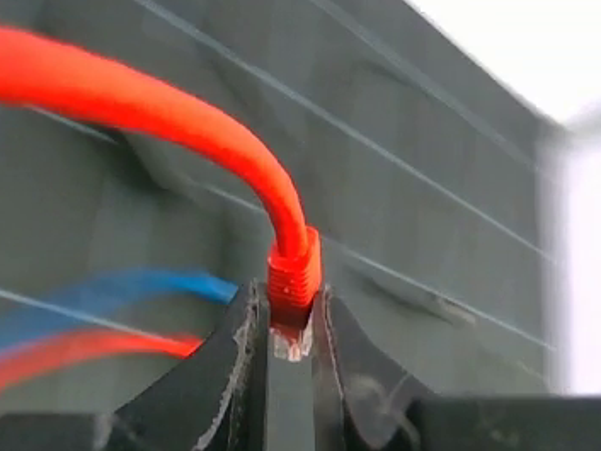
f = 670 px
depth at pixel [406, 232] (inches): 23.6
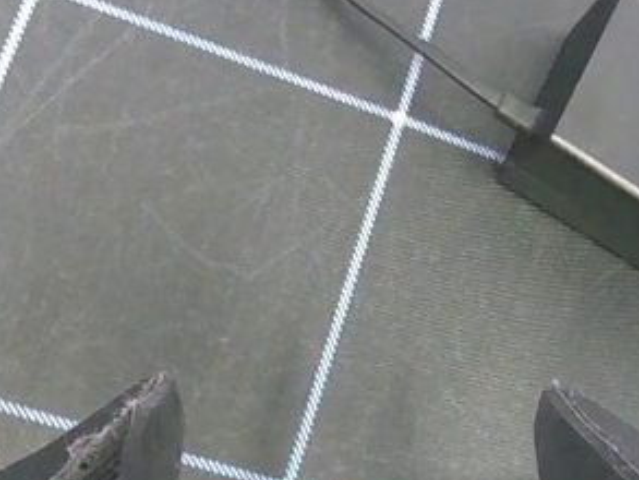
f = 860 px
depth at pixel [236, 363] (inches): 8.9
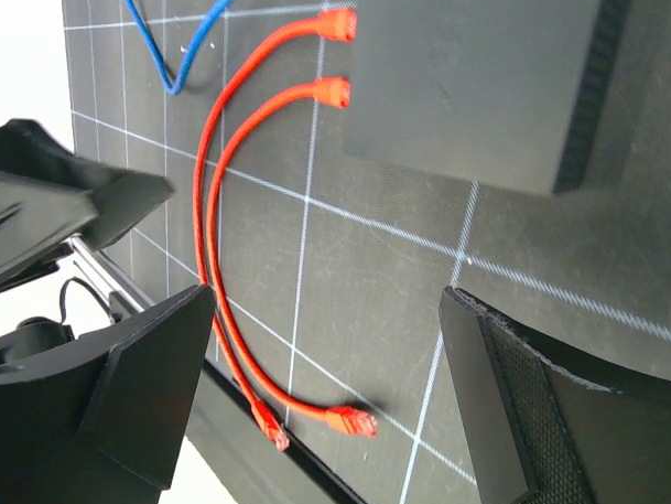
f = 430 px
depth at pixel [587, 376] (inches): 3.0
